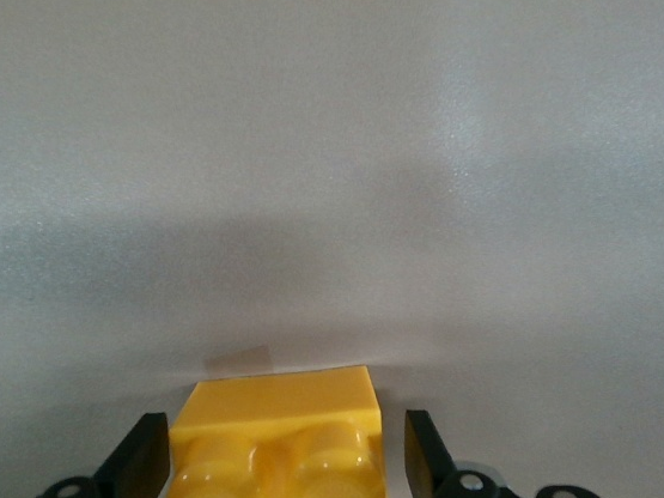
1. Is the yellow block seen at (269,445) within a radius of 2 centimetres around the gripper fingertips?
no
